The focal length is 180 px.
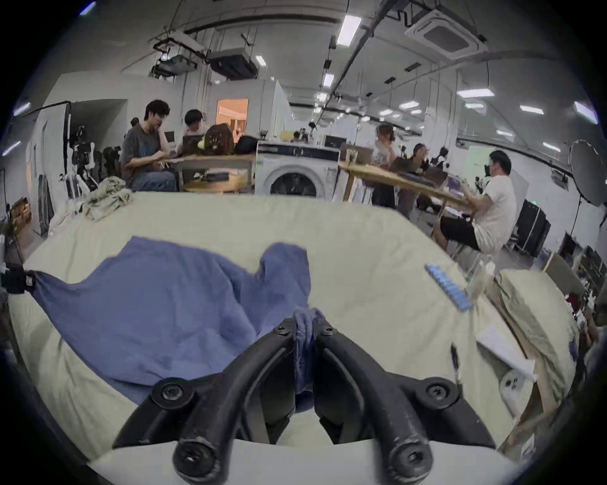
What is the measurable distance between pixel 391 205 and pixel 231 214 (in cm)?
176.9

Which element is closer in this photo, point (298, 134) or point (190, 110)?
point (190, 110)

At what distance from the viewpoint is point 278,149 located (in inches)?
44.09

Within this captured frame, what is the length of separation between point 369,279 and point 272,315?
249mm

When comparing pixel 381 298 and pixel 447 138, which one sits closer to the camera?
pixel 381 298

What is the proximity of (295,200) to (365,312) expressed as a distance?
0.651 metres

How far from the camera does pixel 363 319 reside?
30.5 centimetres

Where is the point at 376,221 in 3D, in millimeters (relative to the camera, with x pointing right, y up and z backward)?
(324, 92, -750)

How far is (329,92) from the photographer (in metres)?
5.812

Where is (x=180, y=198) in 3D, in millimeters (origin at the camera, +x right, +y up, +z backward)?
(-643, 232, -777)

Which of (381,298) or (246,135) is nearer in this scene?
(381,298)

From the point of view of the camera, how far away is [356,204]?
0.952 meters

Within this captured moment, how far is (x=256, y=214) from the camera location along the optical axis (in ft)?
2.184

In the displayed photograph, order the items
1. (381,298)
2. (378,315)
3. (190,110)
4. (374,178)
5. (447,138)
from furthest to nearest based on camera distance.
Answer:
(447,138) → (190,110) → (374,178) → (381,298) → (378,315)

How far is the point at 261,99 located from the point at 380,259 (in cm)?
633.3

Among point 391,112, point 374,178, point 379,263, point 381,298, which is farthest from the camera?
point 391,112

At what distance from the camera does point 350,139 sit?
671.9 centimetres

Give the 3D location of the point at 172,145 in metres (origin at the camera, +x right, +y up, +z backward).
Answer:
(-1.261, 0.934, -1.262)

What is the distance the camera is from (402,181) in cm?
116.8

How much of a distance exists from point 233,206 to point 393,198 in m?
1.763

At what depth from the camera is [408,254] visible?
0.535 m

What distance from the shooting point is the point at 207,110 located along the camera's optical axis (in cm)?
443.4

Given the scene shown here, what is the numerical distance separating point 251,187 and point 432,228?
273.7 centimetres
